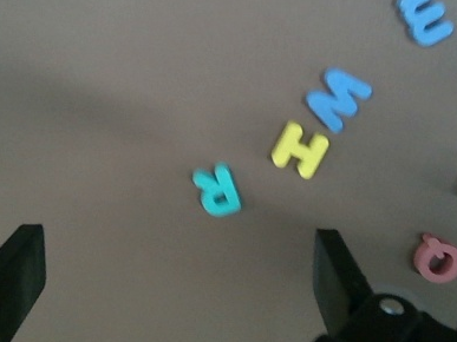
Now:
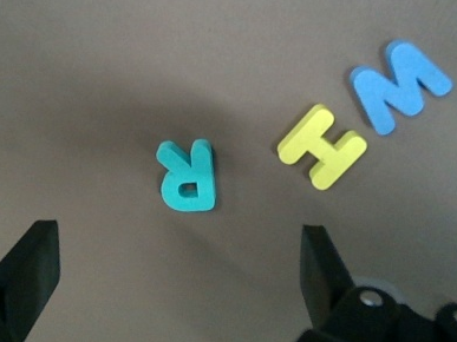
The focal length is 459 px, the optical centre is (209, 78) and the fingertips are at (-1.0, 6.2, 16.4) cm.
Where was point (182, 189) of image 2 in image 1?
[216, 200]
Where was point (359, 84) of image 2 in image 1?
[312, 103]
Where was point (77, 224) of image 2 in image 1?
[139, 234]
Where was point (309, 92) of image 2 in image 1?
[282, 115]
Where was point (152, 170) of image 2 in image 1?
[192, 190]
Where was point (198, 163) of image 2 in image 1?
[222, 179]
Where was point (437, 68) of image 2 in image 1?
[359, 81]
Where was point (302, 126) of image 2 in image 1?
[283, 138]
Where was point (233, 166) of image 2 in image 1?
[246, 177]
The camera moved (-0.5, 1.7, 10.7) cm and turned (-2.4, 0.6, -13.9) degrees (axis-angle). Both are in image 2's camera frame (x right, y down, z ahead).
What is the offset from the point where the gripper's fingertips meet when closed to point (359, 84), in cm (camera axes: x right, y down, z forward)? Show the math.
Match in image 1: (312, 103)
Lens distortion: small
With the camera's turn undone = (312, 103) rotated by (2.4, -0.6, 13.9) degrees = (300, 107)
Shift in x = 300 - 359 = -59 px
Pixels from centre = 300 - 209 = 91 px
Depth = (focal length × move right - pixels from centre × move ahead) / shift = (459 × (-0.5) - 91 × 10.7) / (-59) = (-229.5 - 973.7) / (-59) = -1203.2 / (-59) = 20.4 cm
Right of the camera = (x - centre x) × depth / focal length = (359 - 209) × 20.4 / 459 = 6.7 cm
Down from the camera = (y - centre y) × depth / focal length = (84 - 78) × 20.4 / 459 = 0.3 cm
Offset = (right, down, depth) - fingertips = (6.7, 0.3, 20.4) - (-1.0, 6.2, 16.4) = (7.7, -5.9, 4.0) cm
If I closed now, would that point be between the fingertips? no
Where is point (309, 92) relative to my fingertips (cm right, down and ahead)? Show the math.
Match in image 1: (282, 115)
Lens distortion: small
With the camera's turn undone = (282, 115) rotated by (2.4, -0.6, 13.9) degrees = (268, 112)
Shift in x = 268 - 309 = -41 px
Pixels from centre = 268 - 209 = 59 px
Depth = (focal length × move right - pixels from centre × move ahead) / shift = (459 × (-0.5) - 59 × 10.7) / (-41) = (-229.5 - 631.3) / (-41) = -860.8 / (-41) = 21.0 cm
Right of the camera = (x - centre x) × depth / focal length = (309 - 209) × 21.0 / 459 = 4.6 cm
Down from the camera = (y - centre y) × depth / focal length = (92 - 78) × 21.0 / 459 = 0.6 cm
Offset = (right, down, depth) - fingertips = (4.6, 0.6, 21.0) - (-1.0, 6.2, 16.4) = (5.6, -5.6, 4.6) cm
If I closed now, would that point be between the fingertips? no
